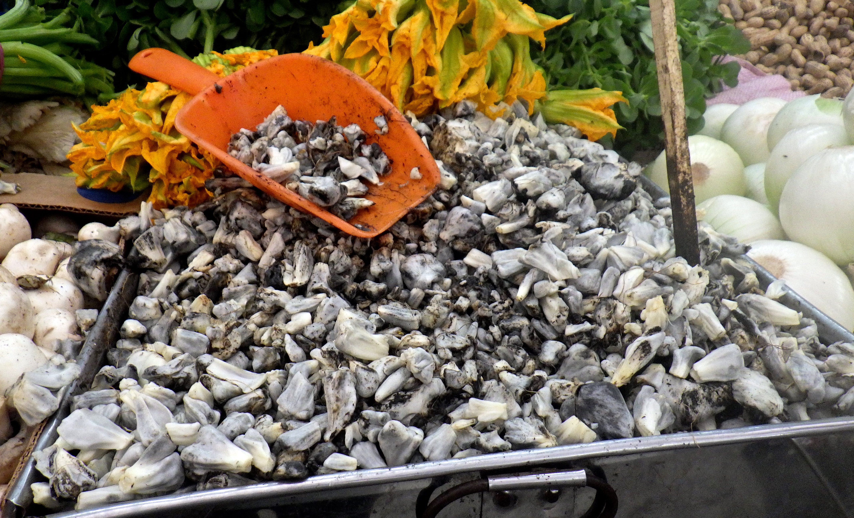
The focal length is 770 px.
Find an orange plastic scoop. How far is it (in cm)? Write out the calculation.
Location: (303, 102)
Endpoints: (134, 56), (436, 182)
Span in the image = √((436 - 134)² + (182 - 56)²) = 327 px
Real span ≈ 27.1 cm
Distance from the camera = focal length × real span / span in the image = 770 × 27.1 / 327 = 63.8 cm
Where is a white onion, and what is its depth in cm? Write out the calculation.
Location: (706, 169)
Endpoints: (650, 165), (743, 171)
Span in the image = √((743 - 650)² + (171 - 165)²) = 93 px
Real span ≈ 9.3 cm
Distance from the camera = focal length × real span / span in the image = 770 × 9.3 / 93 = 77.0 cm
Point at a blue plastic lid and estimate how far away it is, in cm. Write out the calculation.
Location: (108, 195)
Endpoints: (77, 193), (141, 194)
Span in the image = √((141 - 77)² + (194 - 193)²) = 64 px
Real span ≈ 5.8 cm
Distance from the camera = focal length × real span / span in the image = 770 × 5.8 / 64 = 69.8 cm
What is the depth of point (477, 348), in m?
0.53
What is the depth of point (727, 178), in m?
0.76
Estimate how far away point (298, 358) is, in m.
0.51
